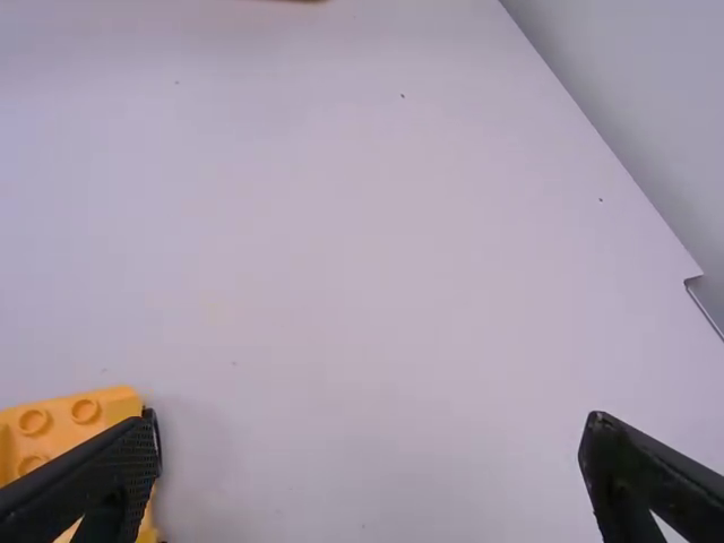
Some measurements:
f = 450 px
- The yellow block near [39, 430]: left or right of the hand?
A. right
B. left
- B
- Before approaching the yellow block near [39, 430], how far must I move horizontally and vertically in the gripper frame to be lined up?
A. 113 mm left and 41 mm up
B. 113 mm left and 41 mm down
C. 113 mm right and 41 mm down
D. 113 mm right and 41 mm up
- B
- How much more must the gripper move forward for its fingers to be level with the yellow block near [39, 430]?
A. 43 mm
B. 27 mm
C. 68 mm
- A
